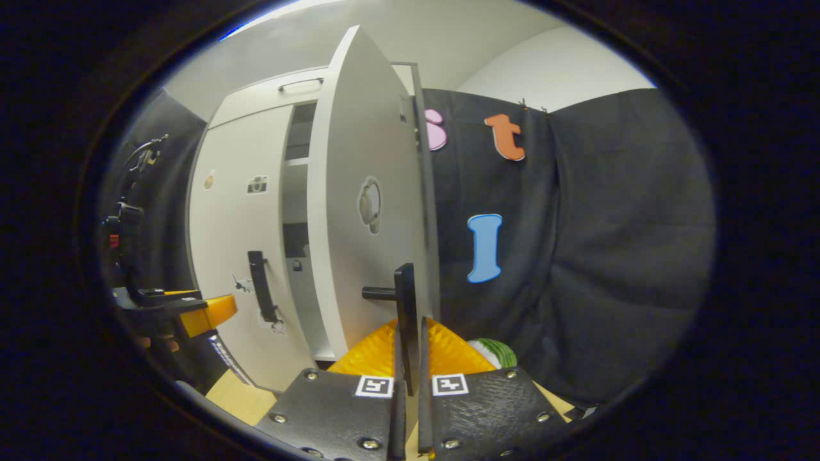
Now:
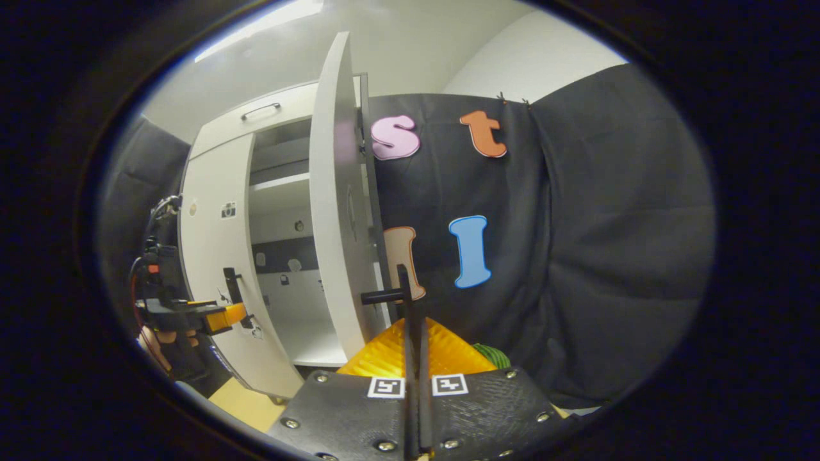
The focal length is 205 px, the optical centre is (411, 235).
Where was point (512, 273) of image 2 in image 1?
[519, 272]
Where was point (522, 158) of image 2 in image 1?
[537, 164]
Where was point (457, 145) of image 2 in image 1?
[480, 145]
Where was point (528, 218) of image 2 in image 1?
[539, 221]
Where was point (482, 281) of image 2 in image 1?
[491, 277]
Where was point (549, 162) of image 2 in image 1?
[562, 171]
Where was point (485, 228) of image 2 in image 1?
[499, 227]
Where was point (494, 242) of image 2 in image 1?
[506, 241]
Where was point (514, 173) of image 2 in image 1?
[529, 177]
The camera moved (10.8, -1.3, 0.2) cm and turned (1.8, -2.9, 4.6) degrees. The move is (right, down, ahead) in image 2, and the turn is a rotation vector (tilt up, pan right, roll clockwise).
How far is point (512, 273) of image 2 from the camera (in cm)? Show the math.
Same point in image 1: (519, 272)
Lens distortion: too large to triangulate
Depth by eye ~ 75.6 cm
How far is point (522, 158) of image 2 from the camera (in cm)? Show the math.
Same point in image 1: (537, 164)
Lens distortion: too large to triangulate
Depth by eye ~ 74.6 cm
